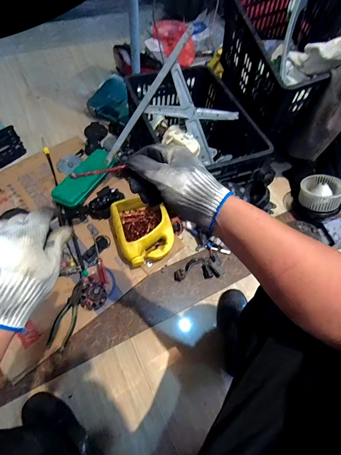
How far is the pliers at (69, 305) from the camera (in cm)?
74.3
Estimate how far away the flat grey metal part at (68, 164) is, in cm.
102.6
